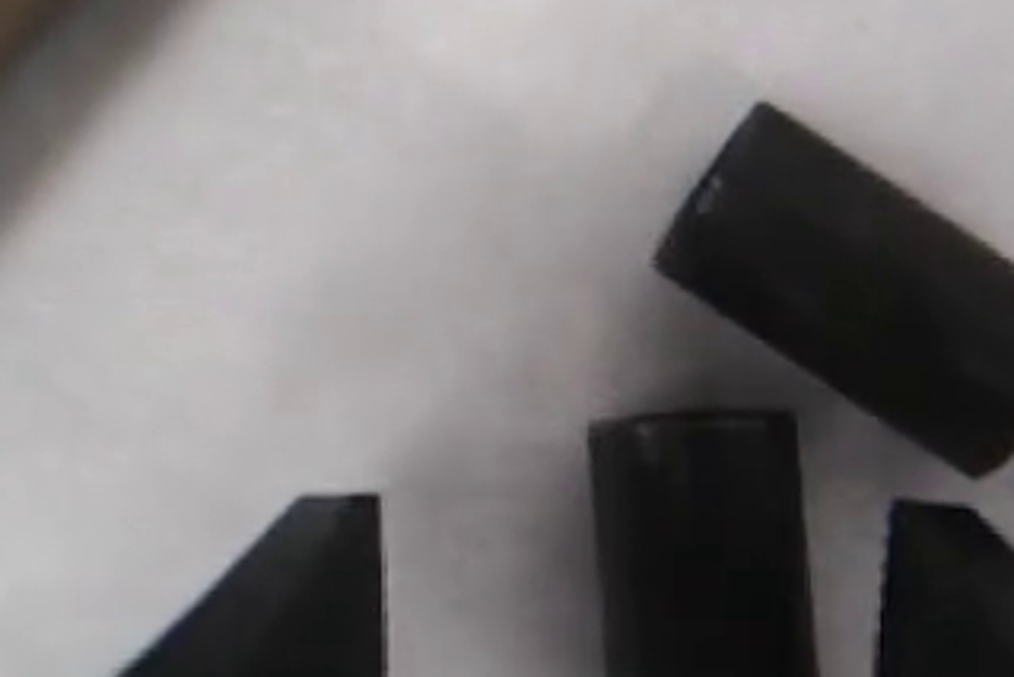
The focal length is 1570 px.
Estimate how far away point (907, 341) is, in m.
0.123
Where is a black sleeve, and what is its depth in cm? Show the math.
Position in the image: (710, 630)
Endpoints: (601, 644), (813, 626)
Span in pixels = √((813 − 601)² + (644 − 626)²) = 213 px
Physical span ≈ 1.7 cm
Distance from the camera = focal length × physical span / span in pixels = 1570 × 1.7 / 213 = 12.5 cm
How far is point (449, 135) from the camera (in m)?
0.136
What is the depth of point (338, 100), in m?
0.136
